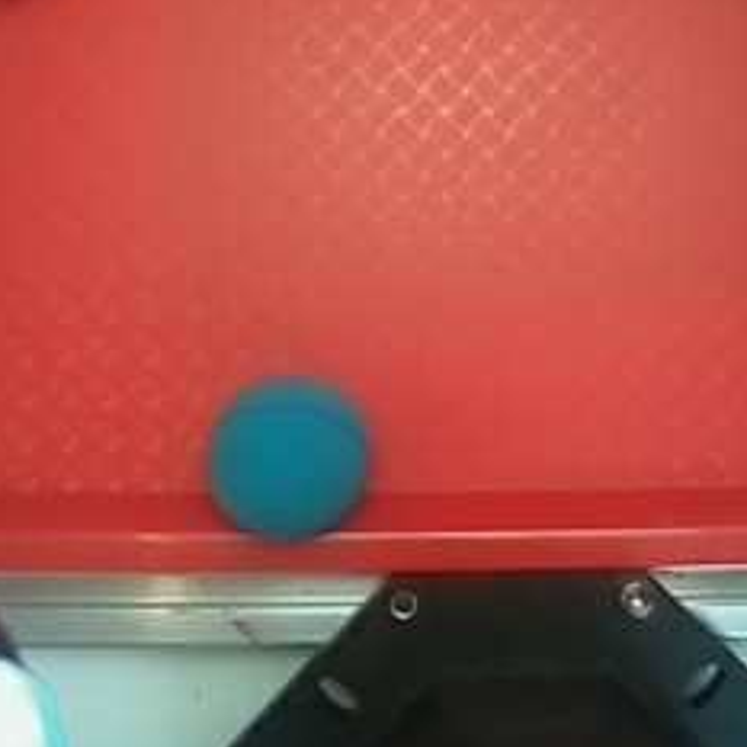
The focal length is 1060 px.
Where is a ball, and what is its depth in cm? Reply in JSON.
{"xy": [290, 456], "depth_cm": 25.2}
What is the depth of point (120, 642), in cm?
27.2
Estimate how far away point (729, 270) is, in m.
0.283
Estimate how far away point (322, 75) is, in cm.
28.6
